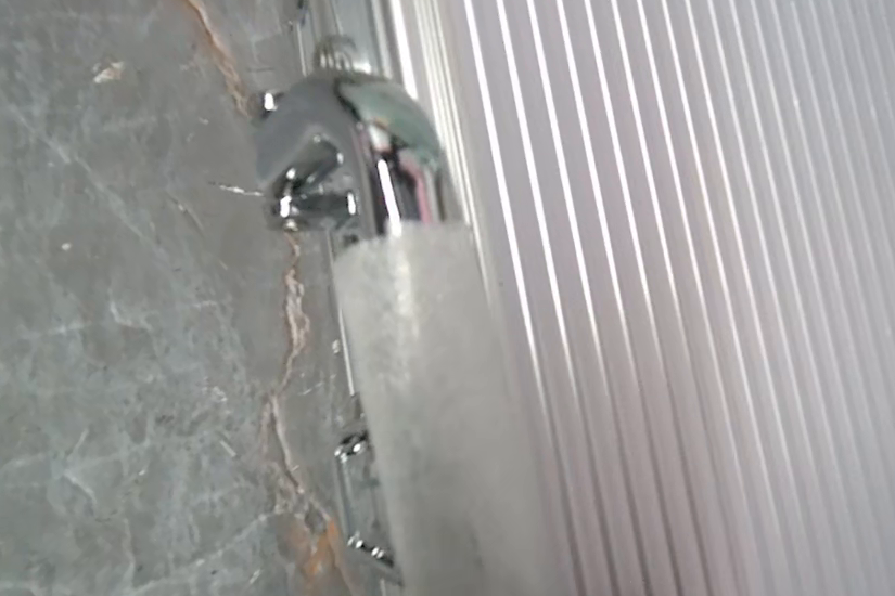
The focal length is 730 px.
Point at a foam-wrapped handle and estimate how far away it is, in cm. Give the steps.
Location: (456, 468)
Opposite edges: (404, 587), (541, 560)
Size in pixels = √((541 - 404)² + (587 - 560)²) = 140 px
Actual size ≈ 1.4 cm
Distance from the camera = focal length × actual size / size in pixels = 730 × 1.4 / 140 = 7.3 cm
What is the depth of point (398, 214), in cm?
8.0
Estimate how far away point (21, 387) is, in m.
0.122
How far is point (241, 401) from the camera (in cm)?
13.7
